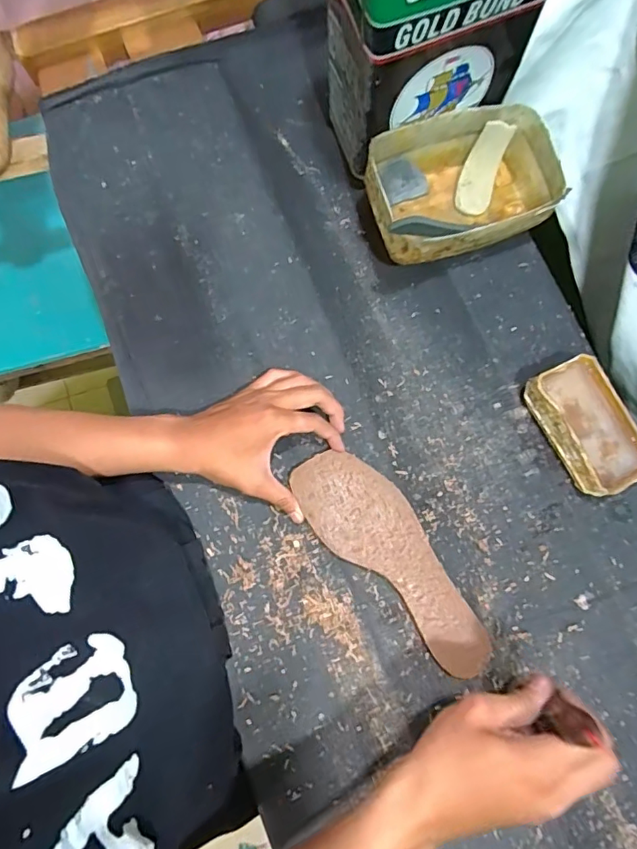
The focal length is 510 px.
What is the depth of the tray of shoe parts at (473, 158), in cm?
51.4
